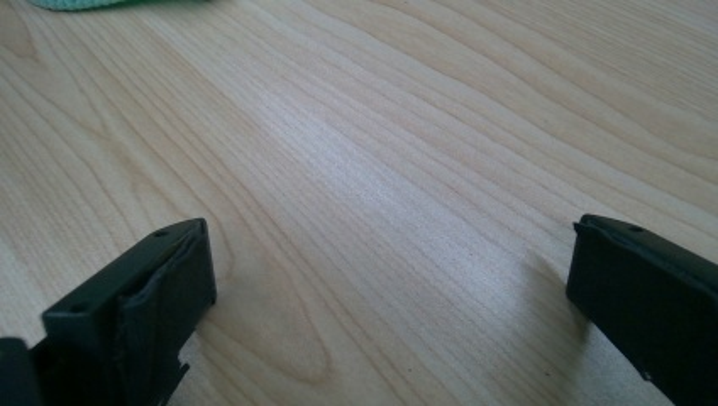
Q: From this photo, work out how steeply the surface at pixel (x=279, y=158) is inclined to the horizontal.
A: 0 degrees
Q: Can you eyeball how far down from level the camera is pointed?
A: 64 degrees
